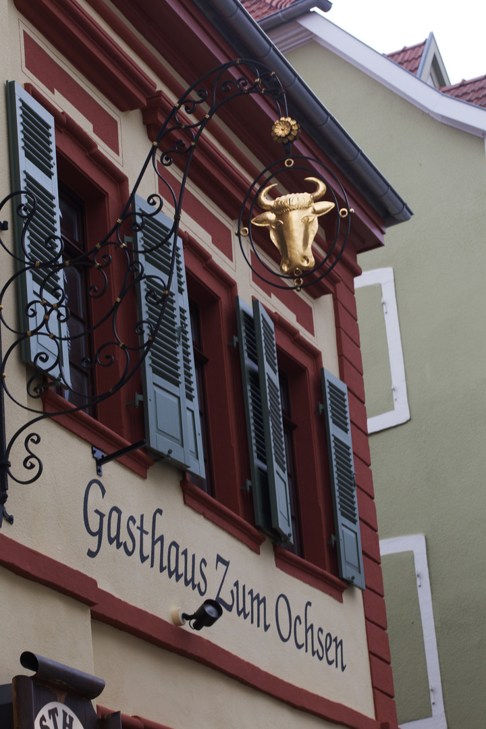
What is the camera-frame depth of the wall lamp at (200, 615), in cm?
1467.2
